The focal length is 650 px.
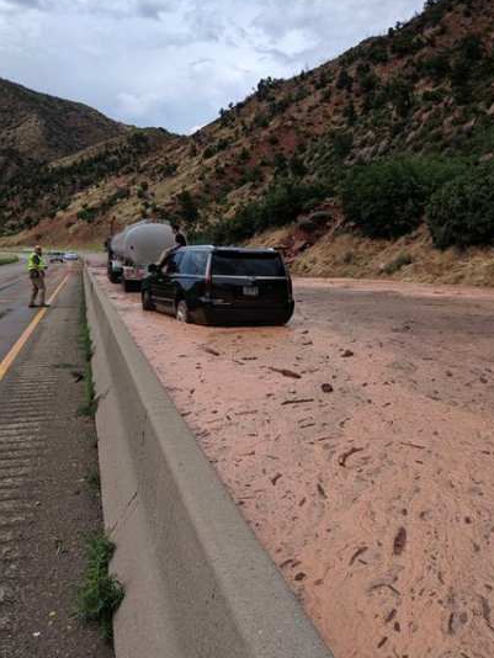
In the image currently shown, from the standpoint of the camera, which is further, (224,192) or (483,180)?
(224,192)

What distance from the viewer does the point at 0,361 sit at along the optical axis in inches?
436

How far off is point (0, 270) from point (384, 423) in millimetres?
50776

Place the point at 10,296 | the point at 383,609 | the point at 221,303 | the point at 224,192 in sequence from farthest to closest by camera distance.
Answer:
the point at 224,192, the point at 10,296, the point at 221,303, the point at 383,609

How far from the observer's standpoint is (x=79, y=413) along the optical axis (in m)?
7.60

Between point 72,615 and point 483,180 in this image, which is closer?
point 72,615

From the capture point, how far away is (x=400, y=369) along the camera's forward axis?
8117 millimetres

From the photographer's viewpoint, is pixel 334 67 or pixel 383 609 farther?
pixel 334 67

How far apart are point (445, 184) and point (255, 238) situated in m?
18.3

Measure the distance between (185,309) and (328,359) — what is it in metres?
4.75

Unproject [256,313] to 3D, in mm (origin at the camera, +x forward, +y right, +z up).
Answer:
(12367, 187, 290)

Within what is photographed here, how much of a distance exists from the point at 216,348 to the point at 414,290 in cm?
1169

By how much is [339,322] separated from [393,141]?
34.6 m

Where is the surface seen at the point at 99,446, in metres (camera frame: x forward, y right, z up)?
(5.93, -1.34, -1.07)

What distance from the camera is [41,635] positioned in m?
3.30

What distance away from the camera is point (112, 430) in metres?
5.72

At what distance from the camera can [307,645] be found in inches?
87.4

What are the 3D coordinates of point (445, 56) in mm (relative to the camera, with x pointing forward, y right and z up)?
(51078, 15412, 21186)

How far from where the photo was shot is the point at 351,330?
11.9 metres

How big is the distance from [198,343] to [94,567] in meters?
7.07

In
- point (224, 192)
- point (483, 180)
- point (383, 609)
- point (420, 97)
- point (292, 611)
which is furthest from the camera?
point (224, 192)

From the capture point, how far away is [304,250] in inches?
1356

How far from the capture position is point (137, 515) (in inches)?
155
